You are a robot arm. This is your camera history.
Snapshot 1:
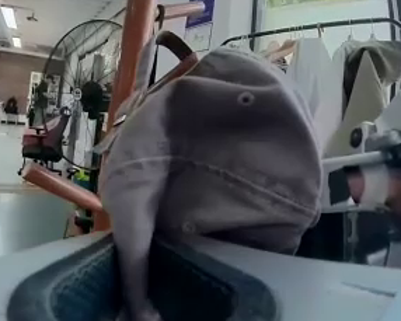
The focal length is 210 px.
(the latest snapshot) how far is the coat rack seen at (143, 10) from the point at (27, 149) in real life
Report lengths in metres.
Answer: My estimate is 3.21 m.
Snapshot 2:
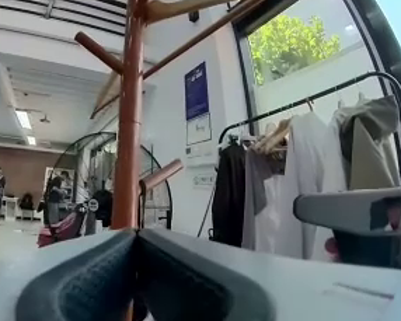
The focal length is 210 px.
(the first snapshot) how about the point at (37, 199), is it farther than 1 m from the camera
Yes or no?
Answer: Yes
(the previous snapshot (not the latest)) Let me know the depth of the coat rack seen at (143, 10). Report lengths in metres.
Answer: The camera is 0.17 m from the coat rack seen at (143, 10).
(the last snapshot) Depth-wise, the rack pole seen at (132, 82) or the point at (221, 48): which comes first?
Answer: The closer one is the rack pole seen at (132, 82).
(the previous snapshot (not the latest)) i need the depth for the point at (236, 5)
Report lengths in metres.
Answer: 1.25 m, roughly.
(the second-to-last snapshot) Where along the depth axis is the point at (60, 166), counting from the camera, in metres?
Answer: Approximately 3.01 m.
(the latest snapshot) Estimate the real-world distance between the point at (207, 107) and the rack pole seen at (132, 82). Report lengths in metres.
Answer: 1.40 m
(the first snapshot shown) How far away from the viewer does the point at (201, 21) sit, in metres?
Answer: I'd say 1.40 m.
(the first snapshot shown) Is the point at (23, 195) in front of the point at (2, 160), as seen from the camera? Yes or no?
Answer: Yes
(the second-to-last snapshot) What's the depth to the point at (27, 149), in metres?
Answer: It's roughly 2.34 m from the lens.
